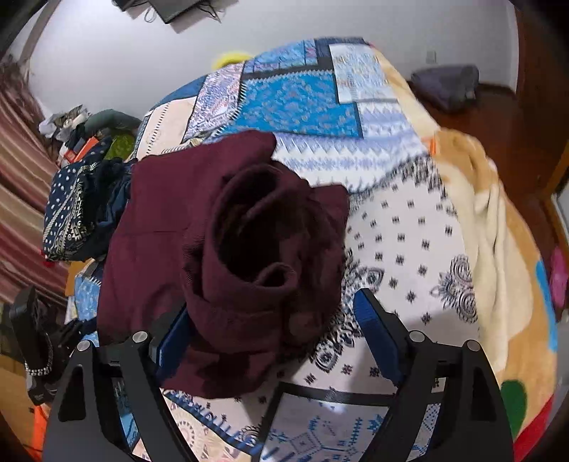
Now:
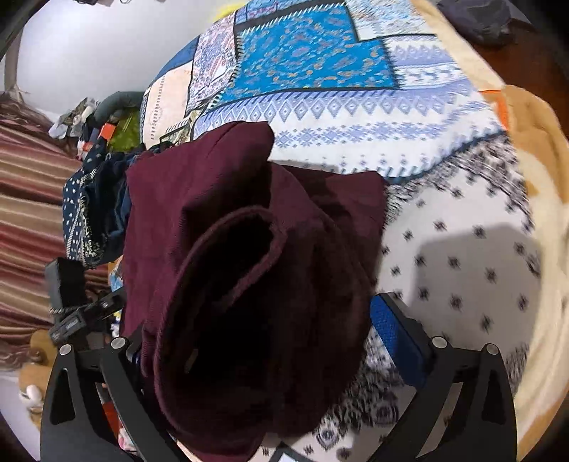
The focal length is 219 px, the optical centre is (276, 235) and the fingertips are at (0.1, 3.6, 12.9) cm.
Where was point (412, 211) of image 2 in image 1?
[366, 204]
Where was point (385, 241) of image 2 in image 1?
[348, 224]
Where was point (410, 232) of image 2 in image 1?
[366, 213]
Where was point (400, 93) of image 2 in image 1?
[362, 140]
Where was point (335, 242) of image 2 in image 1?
[318, 209]
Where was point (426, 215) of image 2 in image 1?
[375, 203]
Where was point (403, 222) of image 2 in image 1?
[360, 212]
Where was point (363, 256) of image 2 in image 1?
[335, 226]
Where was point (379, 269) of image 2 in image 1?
[345, 240]
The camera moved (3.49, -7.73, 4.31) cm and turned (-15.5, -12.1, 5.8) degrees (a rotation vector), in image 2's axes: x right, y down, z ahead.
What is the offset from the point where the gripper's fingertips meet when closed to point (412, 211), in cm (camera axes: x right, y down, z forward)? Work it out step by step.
Match in image 1: (366, 204)
Lens distortion: noticeable, but triangulation still works here
Corrected for the turn = (366, 204) rotated by (15.5, 12.1, -5.8) degrees = (430, 117)
Parallax in y = 117 - 211 = -94 px
Pixels from centre = 117 - 235 = -118 px
Depth = (focal length * move down - pixels from centre * move ahead) / parallax = (219 * (-7.73) - (-118) * 4.31) / (-94) = (-1692.87 - (-508.58)) / (-94) = -1184.29 / (-94) = 12.6 cm
Right of the camera ~ 9.1 cm
Down from the camera ~ -1.6 cm
From the fingertips = (right, down, depth) - fingertips = (9.1, -1.6, 12.6) - (0.1, 3.6, 12.9) = (9.0, -5.2, -0.3) cm
Between the fingers? no
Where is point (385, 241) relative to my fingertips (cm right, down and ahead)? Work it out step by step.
Match in image 1: (348, 224)
Lens distortion: small
Corrected for the turn = (348, 224) rotated by (15.5, 12.1, -5.8) degrees = (406, 146)
Parallax in y = 146 - 241 = -95 px
Pixels from centre = 146 - 235 = -89 px
Depth = (focal length * move down - pixels from centre * move ahead) / parallax = (219 * (-7.73) - (-89) * 4.31) / (-95) = (-1692.87 - (-383.59)) / (-95) = -1309.28 / (-95) = 13.8 cm
Right of the camera ~ 7.5 cm
Down from the camera ~ 0.4 cm
From the fingertips = (right, down, depth) - fingertips = (7.5, 0.4, 13.8) - (0.1, 3.6, 12.9) = (7.4, -3.2, 0.9) cm
Between the fingers? no
